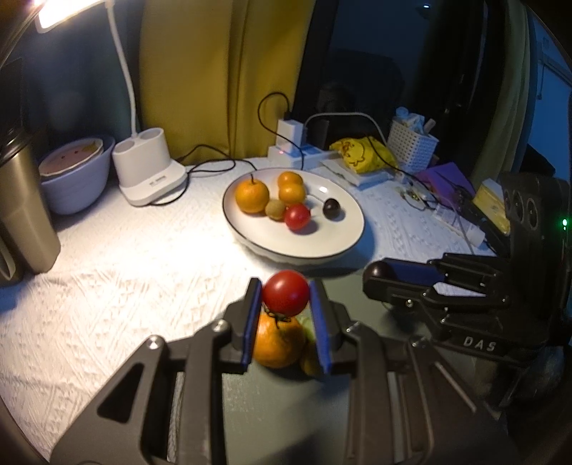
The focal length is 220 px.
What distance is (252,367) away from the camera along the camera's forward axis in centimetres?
14.5

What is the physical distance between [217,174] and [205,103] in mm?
123

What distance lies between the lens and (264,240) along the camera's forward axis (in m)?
0.245

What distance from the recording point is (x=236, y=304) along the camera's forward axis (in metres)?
0.097

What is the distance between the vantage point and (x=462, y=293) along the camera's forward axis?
0.227 m

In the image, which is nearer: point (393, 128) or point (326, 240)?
point (326, 240)

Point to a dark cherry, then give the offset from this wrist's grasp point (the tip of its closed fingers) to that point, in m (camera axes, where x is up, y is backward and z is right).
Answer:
(332,208), offset (0.064, -0.148, 0.062)

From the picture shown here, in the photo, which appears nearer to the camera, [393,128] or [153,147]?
[153,147]

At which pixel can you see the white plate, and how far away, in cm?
(336, 236), 26.5 cm

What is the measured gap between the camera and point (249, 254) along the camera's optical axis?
234 mm

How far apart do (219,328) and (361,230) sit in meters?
0.206

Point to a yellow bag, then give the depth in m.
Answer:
(361, 156), 0.368 m

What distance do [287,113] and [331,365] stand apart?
0.392 meters

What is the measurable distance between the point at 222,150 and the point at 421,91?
787 millimetres

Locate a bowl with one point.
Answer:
[76, 179]

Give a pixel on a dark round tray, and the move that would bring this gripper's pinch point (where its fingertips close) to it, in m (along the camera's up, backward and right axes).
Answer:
[278,411], offset (-0.098, 0.010, -0.004)

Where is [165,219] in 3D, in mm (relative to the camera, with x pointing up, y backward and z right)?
(15, -249, -152)

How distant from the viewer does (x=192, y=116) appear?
0.979ft

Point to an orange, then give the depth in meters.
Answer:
(276,343), 0.131 meters

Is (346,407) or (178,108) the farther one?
(178,108)

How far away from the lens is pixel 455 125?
67.5 cm

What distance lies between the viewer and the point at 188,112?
0.291m

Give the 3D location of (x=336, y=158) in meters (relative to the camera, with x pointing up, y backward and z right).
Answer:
(0.152, -0.431, 0.108)
